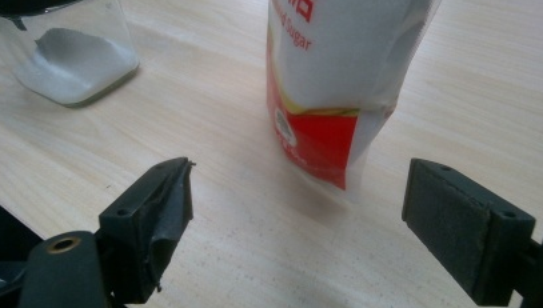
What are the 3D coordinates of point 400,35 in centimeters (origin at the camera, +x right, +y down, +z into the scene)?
(4.1, -3.8, 9.2)

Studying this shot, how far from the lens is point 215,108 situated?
0.217 meters

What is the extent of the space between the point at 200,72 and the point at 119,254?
8.07 inches

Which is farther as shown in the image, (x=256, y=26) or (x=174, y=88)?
(x=256, y=26)

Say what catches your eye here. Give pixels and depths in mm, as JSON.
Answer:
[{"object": "sugar pouch", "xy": [342, 80], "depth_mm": 111}]

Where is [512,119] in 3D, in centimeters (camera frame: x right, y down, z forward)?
(18.3, -2.6, 21.9)

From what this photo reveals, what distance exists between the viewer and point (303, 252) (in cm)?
14.9

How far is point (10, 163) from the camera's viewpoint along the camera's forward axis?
0.180 metres

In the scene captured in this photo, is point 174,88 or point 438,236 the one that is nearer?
point 438,236

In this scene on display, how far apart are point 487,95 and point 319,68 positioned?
0.204 m

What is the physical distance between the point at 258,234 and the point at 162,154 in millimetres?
84

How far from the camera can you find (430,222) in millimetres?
86

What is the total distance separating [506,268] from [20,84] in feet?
1.026

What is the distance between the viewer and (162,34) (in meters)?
0.288

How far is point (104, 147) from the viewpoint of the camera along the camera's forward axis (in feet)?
0.624

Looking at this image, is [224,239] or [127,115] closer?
[224,239]

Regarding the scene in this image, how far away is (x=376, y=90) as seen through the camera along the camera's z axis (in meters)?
0.110

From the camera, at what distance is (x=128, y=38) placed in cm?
22.2
